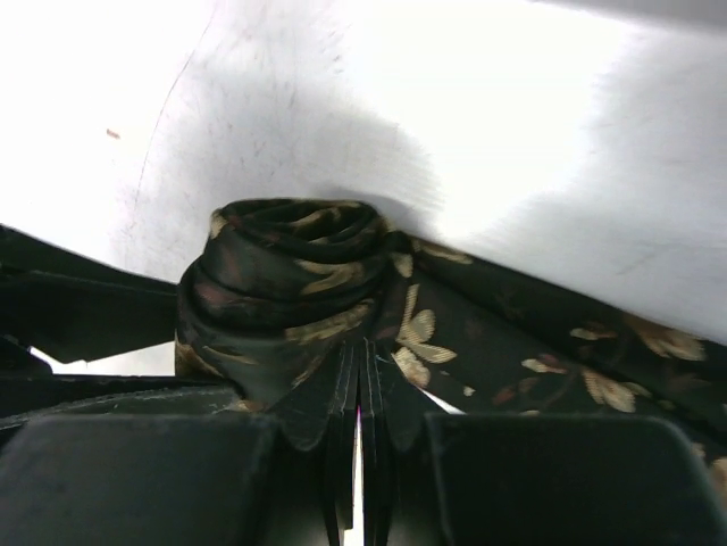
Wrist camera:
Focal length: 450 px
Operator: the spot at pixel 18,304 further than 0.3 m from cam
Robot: No
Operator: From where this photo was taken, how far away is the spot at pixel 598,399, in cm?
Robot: Estimated at 15.7 cm.
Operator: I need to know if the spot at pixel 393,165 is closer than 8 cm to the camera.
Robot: No
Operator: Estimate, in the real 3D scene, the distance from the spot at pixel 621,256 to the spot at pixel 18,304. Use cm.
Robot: My estimate is 19.8 cm.
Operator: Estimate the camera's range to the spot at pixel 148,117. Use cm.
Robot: I'd estimate 23.3 cm.
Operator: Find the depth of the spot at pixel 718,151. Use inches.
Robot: That's 5.0 in.
